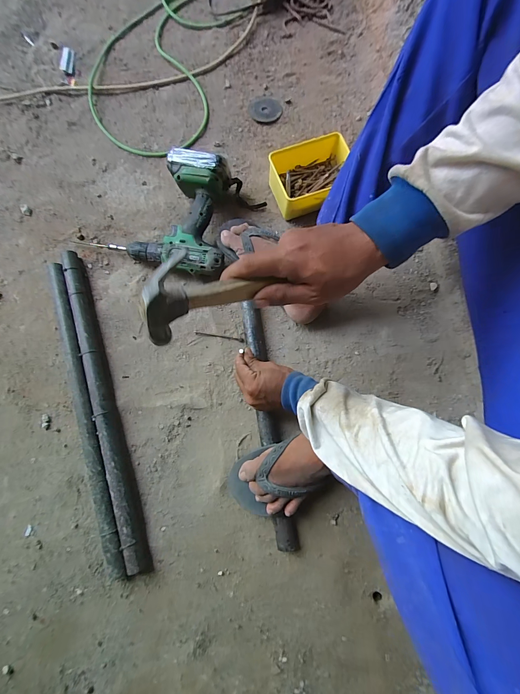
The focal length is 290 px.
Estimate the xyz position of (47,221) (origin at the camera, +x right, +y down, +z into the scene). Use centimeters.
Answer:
(-46.2, -27.3, 62.8)

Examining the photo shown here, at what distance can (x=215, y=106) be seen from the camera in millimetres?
675

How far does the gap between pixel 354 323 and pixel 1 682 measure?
32.60 inches

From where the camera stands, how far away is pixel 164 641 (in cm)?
45.2

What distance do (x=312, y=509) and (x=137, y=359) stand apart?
1.386 ft

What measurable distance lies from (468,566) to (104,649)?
570 millimetres

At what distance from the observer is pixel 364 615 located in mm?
458

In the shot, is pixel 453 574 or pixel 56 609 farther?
pixel 56 609

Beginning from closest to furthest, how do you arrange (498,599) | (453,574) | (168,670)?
1. (498,599)
2. (453,574)
3. (168,670)

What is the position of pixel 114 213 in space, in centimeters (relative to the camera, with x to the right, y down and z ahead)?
(-31.6, -29.0, 62.5)

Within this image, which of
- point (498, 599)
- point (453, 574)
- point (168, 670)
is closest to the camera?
point (498, 599)

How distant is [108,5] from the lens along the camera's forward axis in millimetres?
749

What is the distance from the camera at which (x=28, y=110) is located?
68.2cm

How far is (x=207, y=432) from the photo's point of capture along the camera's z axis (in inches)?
20.61

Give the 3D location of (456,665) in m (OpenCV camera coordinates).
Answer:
(0.132, 0.214, 0.191)

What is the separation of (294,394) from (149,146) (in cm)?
65.5

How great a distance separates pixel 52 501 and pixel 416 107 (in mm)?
788

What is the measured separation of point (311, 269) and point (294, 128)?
0.575 meters

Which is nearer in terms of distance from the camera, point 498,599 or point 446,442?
point 498,599

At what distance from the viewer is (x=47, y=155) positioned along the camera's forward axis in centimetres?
66.1

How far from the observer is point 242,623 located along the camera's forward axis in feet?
1.495

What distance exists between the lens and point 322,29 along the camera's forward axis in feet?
2.350
